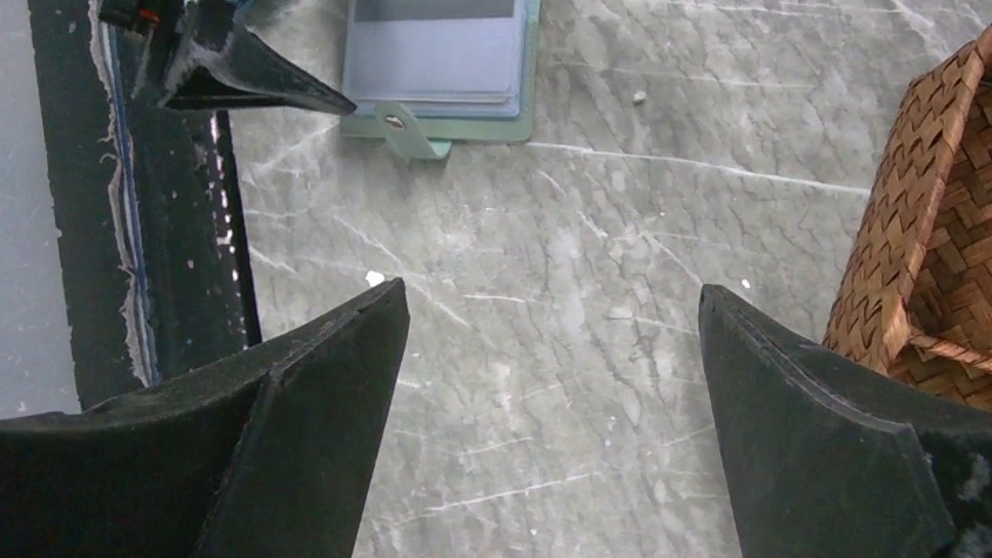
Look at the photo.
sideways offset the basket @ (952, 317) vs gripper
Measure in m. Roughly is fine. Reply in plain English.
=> 0.16 m to the right to line up with the basket.
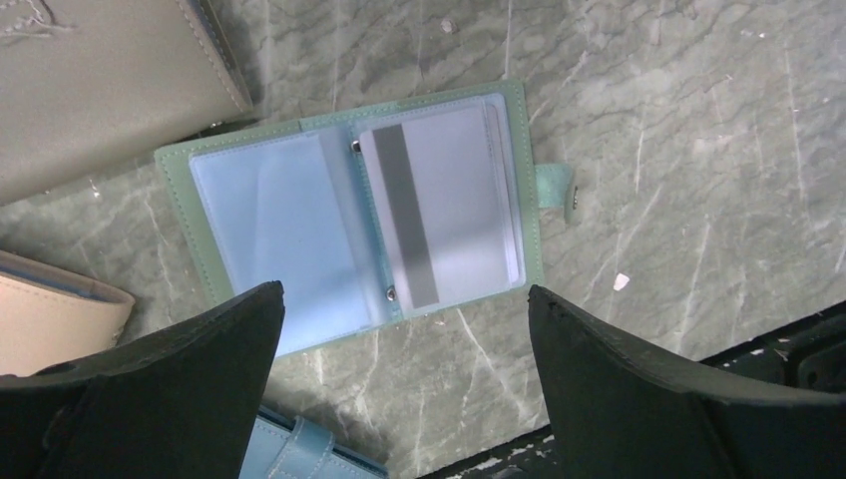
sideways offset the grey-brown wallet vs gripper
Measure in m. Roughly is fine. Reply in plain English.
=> 0.10 m to the left to line up with the grey-brown wallet.
